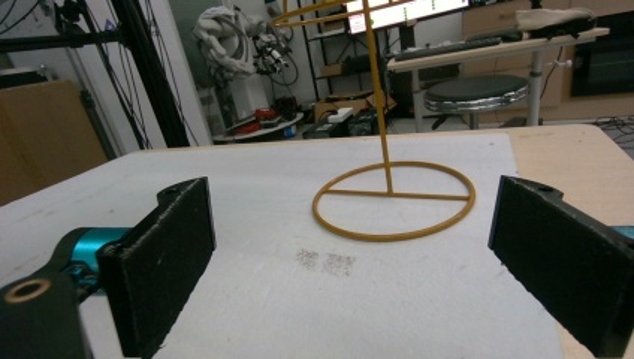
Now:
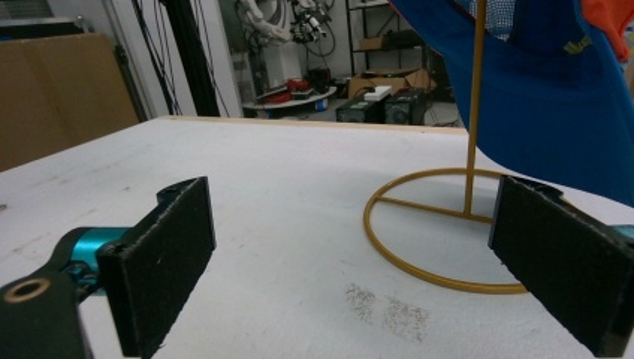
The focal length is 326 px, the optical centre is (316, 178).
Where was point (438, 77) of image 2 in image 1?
[397, 95]
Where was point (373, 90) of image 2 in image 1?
[335, 112]
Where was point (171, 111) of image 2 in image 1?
[142, 148]
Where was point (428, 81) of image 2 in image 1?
[386, 100]
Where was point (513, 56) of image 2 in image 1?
moved
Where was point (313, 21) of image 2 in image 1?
[274, 54]
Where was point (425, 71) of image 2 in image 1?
[384, 91]
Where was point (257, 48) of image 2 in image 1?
[223, 82]
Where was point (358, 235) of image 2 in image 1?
[308, 218]
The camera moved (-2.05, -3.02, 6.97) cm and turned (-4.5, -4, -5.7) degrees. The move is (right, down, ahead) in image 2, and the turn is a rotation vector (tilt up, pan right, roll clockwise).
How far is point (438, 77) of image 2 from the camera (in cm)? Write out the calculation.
In image 1: (397, 95)
Lens distortion: small
Corrected for the turn = (397, 95) rotated by (4.5, 4, 5.7) degrees = (433, 75)
Shift in x = 433 - 438 = -5 px, too small to triangulate
Depth ≈ 270.9 cm
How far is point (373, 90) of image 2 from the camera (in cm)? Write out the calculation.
In image 1: (335, 112)
Lens distortion: small
Corrected for the turn = (335, 112) rotated by (4.5, 4, 5.7) degrees = (366, 88)
Shift in x = 366 - 373 = -7 px, too small to triangulate
Depth ≈ 180.6 cm
